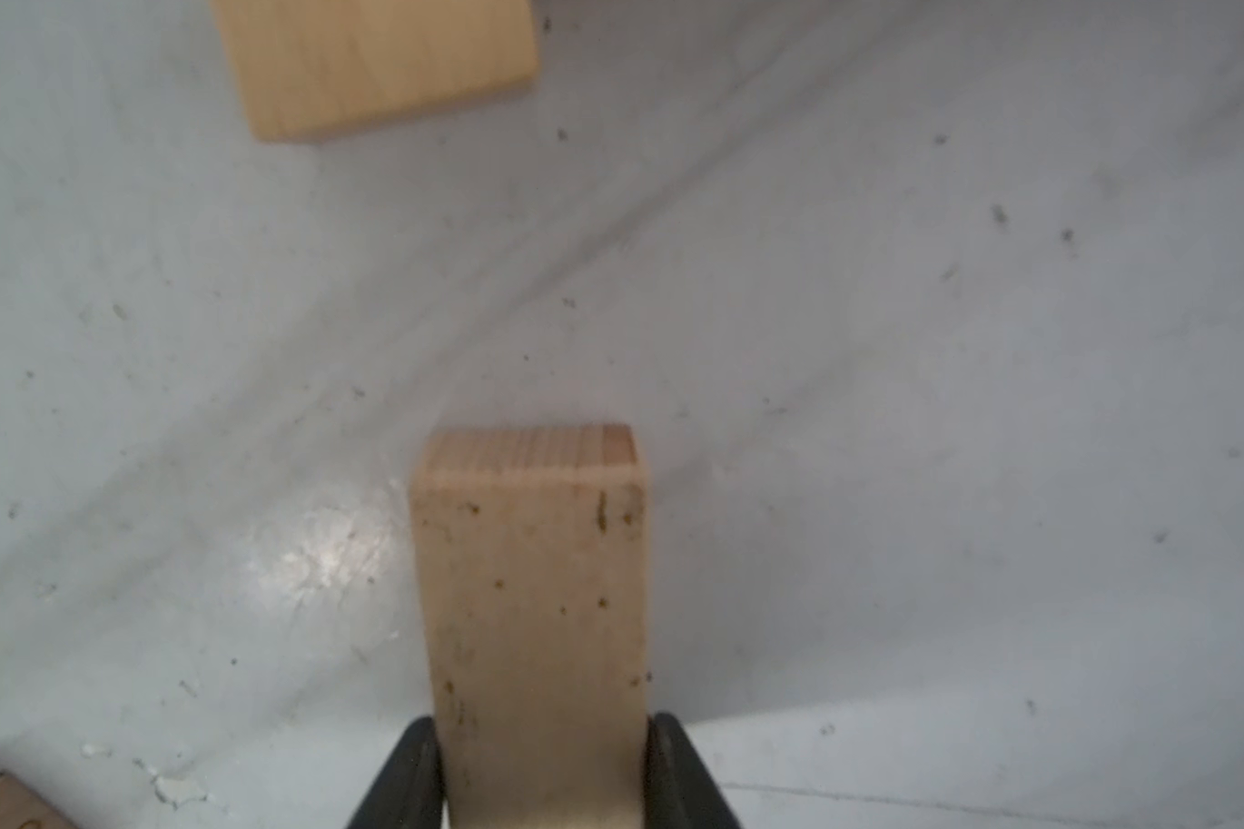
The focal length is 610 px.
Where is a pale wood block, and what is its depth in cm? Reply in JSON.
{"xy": [528, 505], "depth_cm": 7.2}
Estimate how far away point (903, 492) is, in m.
0.09
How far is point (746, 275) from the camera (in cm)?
7.7
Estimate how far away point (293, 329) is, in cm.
8.1
